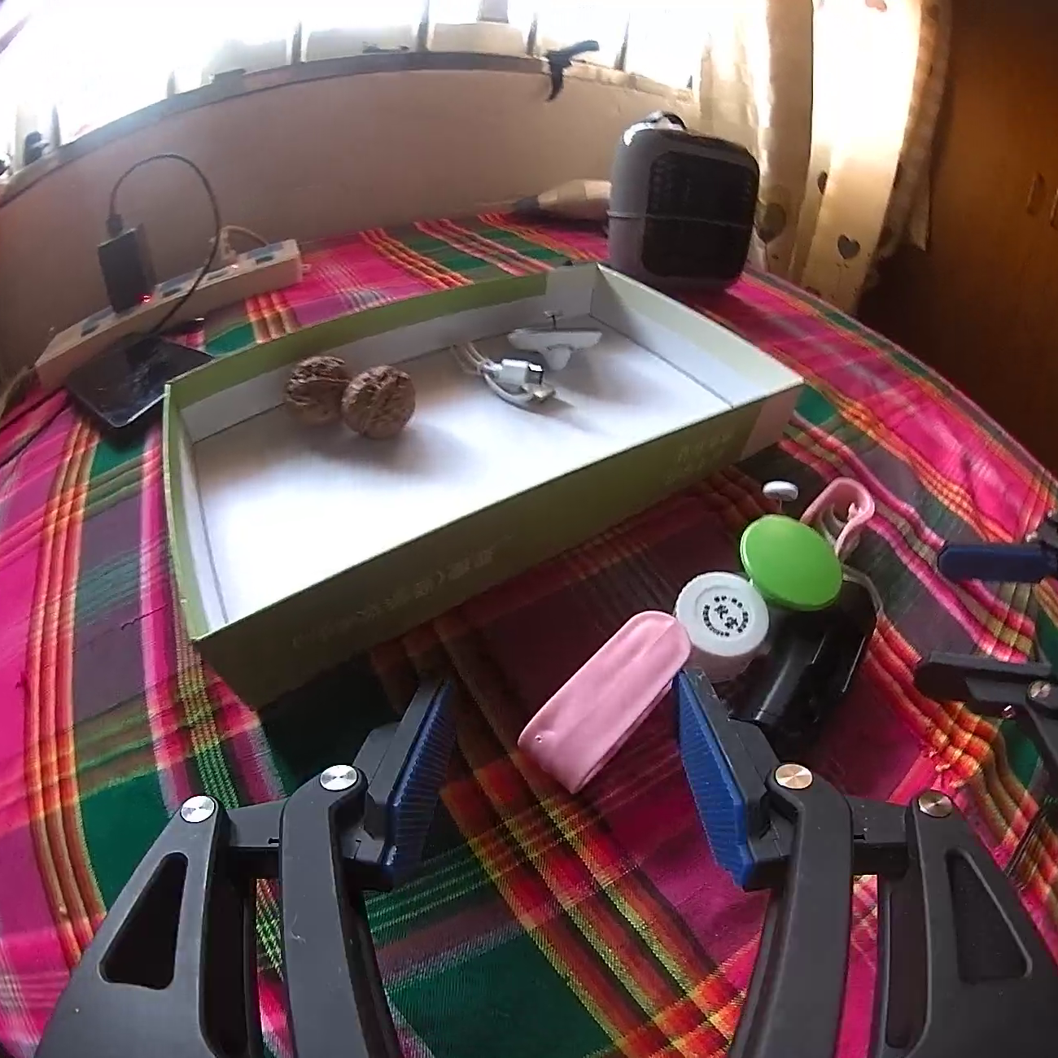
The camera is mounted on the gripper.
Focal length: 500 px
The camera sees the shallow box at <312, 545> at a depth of 15.3 cm.
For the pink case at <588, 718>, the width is 1.9 cm.
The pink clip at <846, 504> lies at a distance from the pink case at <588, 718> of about 14.2 cm.
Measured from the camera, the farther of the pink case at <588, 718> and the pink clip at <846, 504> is the pink clip.
